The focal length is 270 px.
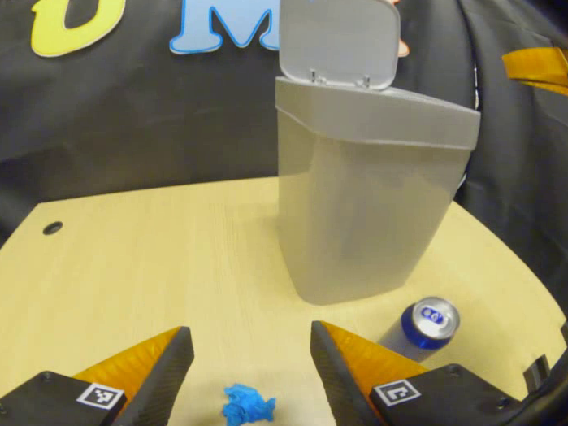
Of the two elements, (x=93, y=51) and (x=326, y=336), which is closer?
(x=326, y=336)

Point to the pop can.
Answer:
[427, 323]

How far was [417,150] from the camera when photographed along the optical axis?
0.21 metres

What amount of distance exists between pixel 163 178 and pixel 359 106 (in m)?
0.56

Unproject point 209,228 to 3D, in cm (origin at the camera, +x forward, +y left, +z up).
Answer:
(46.4, 13.8, -3.3)

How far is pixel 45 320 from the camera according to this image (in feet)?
0.73

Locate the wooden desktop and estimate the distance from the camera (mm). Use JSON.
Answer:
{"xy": [135, 258], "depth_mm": 370}

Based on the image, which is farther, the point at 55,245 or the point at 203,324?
the point at 55,245

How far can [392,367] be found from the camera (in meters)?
0.09

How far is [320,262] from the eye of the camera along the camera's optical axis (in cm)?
27.5

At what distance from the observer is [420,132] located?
7.64 inches

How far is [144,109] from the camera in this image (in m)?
0.49

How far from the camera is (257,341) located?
271 millimetres

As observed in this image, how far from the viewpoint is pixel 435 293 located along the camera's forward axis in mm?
348

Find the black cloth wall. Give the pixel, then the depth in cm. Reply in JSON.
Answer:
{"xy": [94, 120], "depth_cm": 45.8}

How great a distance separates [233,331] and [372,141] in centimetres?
27.5

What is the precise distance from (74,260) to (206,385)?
34.2 centimetres

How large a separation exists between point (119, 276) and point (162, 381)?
0.33 metres

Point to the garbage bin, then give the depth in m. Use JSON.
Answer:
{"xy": [362, 202], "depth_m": 0.227}

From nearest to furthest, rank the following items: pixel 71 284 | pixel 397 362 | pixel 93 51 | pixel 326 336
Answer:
pixel 397 362 → pixel 326 336 → pixel 71 284 → pixel 93 51

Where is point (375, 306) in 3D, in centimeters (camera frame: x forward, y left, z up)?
(32.6, -13.1, -14.6)

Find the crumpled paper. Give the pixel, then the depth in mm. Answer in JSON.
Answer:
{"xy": [247, 406], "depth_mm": 185}
